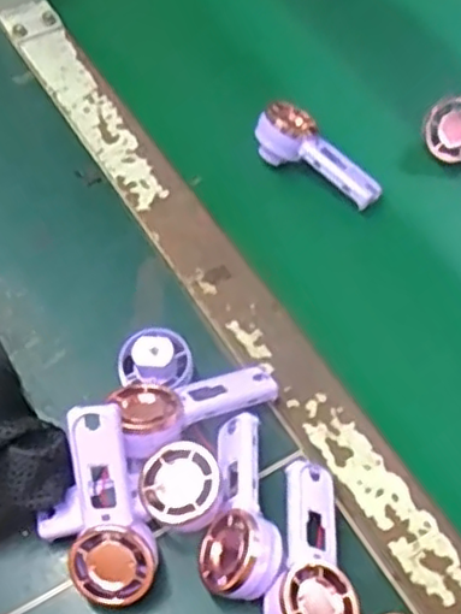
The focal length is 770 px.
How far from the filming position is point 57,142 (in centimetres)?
53.4

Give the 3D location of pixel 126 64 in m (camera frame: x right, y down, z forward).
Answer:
(-0.092, -0.211, 0.704)

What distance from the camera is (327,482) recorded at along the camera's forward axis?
38.6 centimetres

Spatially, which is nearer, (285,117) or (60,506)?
(60,506)

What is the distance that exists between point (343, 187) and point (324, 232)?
0.102 ft

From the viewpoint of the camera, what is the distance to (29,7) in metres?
0.608

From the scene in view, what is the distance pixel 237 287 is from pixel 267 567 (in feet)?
0.597

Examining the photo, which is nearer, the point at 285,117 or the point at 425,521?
the point at 425,521

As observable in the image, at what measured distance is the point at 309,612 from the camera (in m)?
0.332

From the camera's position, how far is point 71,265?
475mm

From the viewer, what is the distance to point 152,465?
1.217 ft

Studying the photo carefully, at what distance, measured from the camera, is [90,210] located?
0.497 m

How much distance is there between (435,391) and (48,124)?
31.4 cm

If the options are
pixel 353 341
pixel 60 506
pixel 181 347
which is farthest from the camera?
pixel 353 341

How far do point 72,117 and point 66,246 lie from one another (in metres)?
0.120

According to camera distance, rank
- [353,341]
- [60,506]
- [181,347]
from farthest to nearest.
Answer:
1. [353,341]
2. [181,347]
3. [60,506]

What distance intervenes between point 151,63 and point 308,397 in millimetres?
400

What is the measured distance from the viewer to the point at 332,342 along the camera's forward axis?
496mm

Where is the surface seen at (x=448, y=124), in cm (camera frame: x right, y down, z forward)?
(14.1, -11.6, 52.5)

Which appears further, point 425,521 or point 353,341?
point 353,341

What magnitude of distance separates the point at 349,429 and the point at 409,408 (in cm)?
7.1

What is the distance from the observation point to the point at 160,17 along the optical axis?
2.340 ft

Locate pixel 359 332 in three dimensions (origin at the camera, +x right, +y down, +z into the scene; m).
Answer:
(0.081, 0.017, 0.494)
